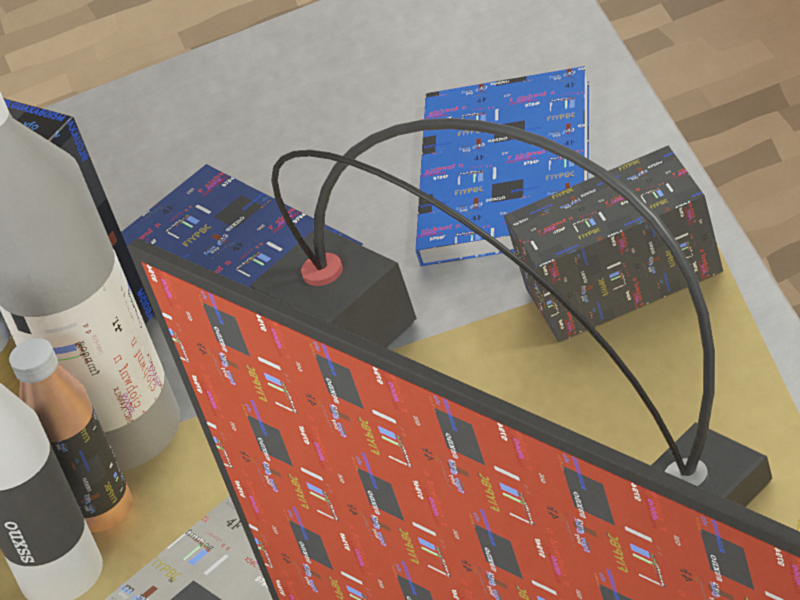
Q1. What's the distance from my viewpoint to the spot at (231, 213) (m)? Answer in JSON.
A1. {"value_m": 2.39}

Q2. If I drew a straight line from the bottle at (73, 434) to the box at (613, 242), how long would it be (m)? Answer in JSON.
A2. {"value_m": 0.40}

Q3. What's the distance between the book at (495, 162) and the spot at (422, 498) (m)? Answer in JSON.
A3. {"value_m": 0.71}

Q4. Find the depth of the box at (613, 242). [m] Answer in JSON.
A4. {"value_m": 2.18}

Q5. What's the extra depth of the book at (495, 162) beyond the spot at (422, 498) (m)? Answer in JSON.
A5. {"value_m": 0.68}

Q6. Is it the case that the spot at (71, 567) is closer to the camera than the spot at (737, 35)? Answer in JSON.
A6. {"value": true}

